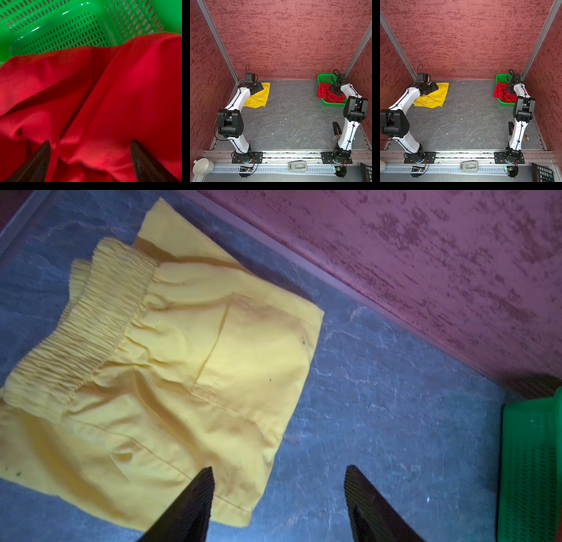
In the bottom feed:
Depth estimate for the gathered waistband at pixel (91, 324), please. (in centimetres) 19.5
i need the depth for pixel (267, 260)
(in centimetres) 31.4
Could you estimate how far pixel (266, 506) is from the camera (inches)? 10.3
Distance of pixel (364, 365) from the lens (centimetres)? 35.3
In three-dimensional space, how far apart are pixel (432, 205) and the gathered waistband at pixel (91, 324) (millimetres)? 389
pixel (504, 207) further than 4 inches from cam Yes.
